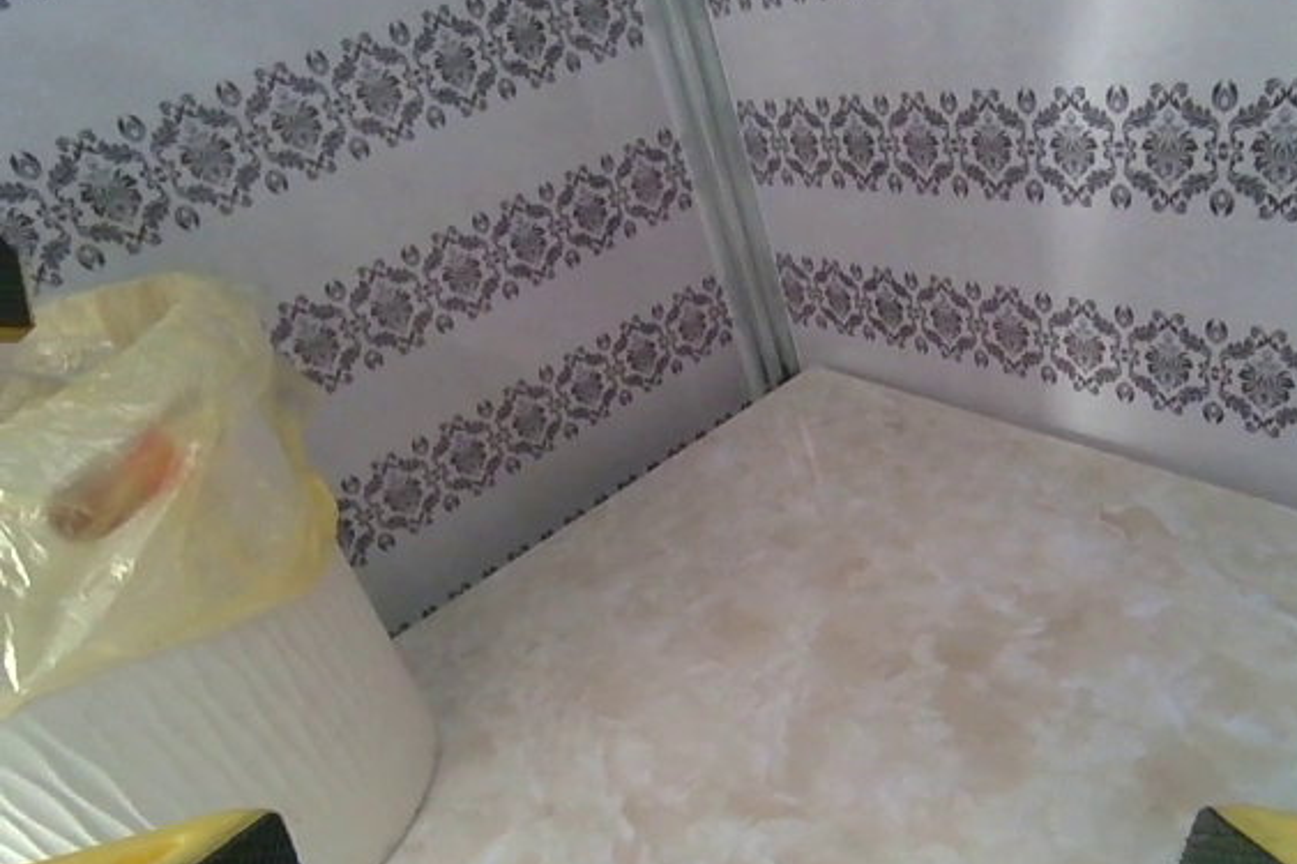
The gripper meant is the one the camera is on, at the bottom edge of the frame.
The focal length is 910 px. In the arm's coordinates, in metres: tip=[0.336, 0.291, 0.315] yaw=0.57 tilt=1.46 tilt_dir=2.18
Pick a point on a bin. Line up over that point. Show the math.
Bin: pixel (229, 733)
Where the gripper would land: below the image
Gap right in the image ≈ -0.287 m
Gap up in the image ≈ 0.234 m
Image right, in the arm's axes = (cos(yaw), sin(yaw)) = (cos(0.57), sin(0.57)) = (0.842, 0.540)
Image up, in the arm's axes = (-sin(yaw), cos(yaw)) = (-0.540, 0.842)
Move = gap right · image right + gap up · image up = -0.287 · (0.842, 0.540) + 0.234 · (-0.540, 0.842) = (-0.368, 0.042) m
New position = tip + move = (0.336, 0.291) + (-0.368, 0.042) = (-0.032, 0.333) m
Distance to move = √((-0.368)² + 0.042²) = 0.370 m
Lined up to begin with (within 0.02 m)? 0.370 ≥ 0.02, so no
